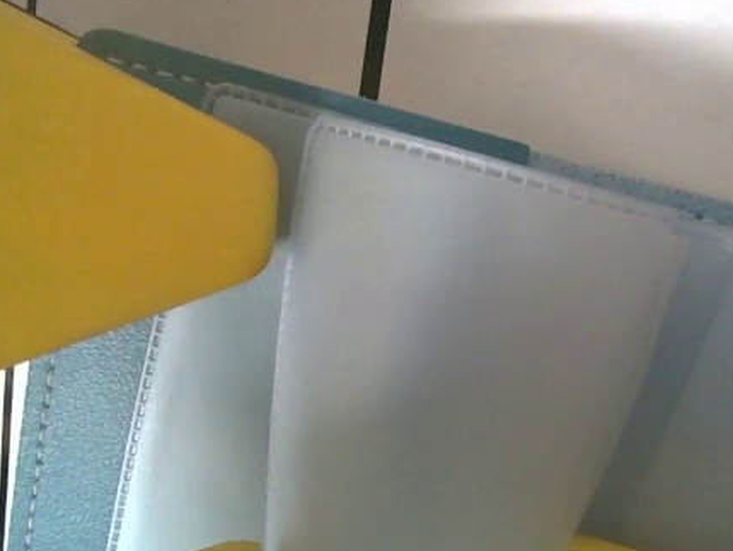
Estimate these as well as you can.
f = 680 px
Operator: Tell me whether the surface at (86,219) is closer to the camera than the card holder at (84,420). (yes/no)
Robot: yes
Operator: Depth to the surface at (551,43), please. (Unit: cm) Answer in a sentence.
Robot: The surface at (551,43) has a depth from the camera of 9.8cm.
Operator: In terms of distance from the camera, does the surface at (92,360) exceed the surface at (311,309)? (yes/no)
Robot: yes
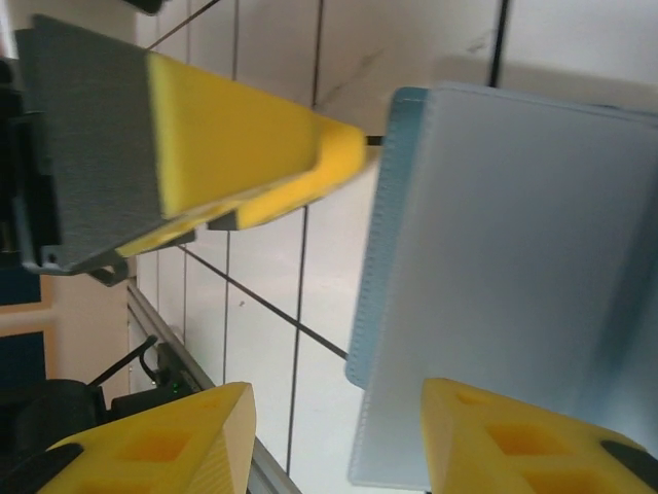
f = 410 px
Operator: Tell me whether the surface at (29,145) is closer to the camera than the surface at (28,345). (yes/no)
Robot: yes
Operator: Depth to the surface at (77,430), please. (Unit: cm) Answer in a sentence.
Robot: The surface at (77,430) has a depth from the camera of 30.0cm.
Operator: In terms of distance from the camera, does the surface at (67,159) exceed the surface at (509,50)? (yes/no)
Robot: no
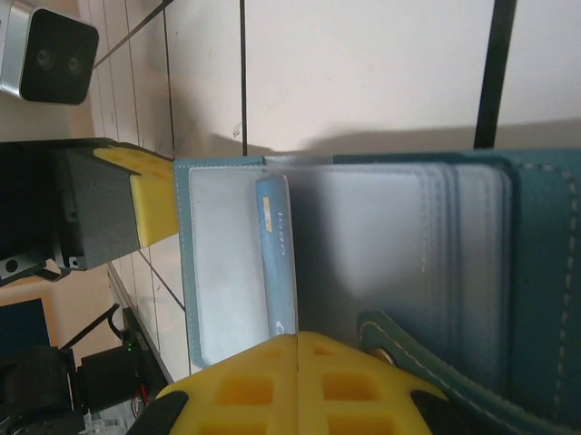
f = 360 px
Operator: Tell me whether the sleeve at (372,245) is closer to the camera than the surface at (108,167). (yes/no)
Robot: yes
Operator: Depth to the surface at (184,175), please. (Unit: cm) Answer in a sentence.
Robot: The surface at (184,175) has a depth from the camera of 15.1cm.
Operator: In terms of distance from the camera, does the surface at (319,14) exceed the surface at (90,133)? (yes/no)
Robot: no
